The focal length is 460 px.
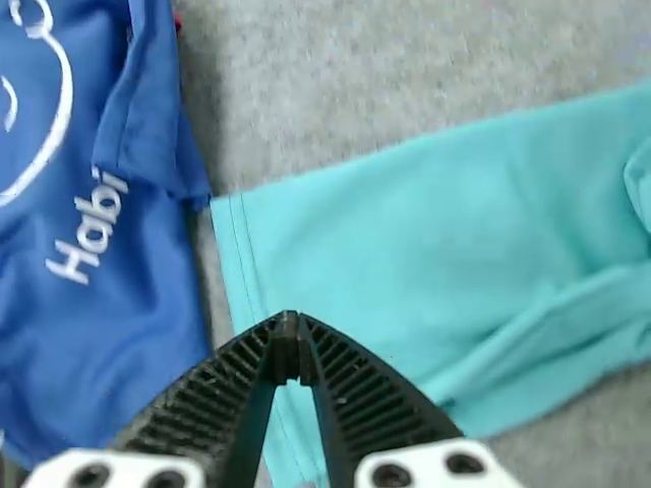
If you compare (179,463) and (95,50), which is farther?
(95,50)

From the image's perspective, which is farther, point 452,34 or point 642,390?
point 452,34

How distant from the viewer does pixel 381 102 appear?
0.252 metres

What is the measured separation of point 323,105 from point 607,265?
164mm

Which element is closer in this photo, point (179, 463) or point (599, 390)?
point (179, 463)

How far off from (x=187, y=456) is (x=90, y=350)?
0.582 ft

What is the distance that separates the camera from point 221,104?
26.2 cm

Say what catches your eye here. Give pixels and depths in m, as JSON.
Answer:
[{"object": "blue shirt", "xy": [91, 204], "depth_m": 0.213}]

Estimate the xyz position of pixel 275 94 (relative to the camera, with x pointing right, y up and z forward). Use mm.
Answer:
(-22, 81, 259)

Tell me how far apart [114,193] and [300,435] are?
0.144 metres

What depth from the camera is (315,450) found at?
0.711 feet

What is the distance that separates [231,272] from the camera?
0.787ft

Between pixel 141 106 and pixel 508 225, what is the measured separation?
18.6cm

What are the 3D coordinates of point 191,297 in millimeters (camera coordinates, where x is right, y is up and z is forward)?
(-61, -29, 230)

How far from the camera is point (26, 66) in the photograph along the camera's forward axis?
8.33 inches

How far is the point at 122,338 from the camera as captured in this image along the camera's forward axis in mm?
232

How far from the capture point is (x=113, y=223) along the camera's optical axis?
220mm

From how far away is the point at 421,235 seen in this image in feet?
0.769
